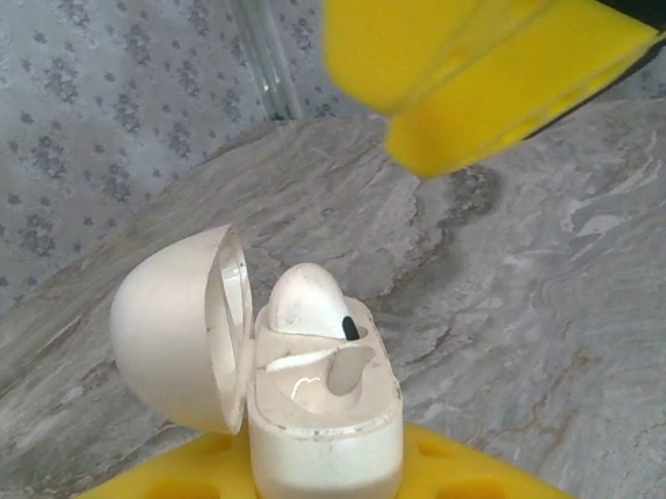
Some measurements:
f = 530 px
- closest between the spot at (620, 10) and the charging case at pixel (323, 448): The charging case at pixel (323, 448).
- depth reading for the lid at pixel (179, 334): 6.2 cm.
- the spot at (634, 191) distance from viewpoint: 41.0 cm.
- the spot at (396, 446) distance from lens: 6.5 cm.
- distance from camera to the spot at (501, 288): 35.9 cm.
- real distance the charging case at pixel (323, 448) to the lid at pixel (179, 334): 2.1 cm.
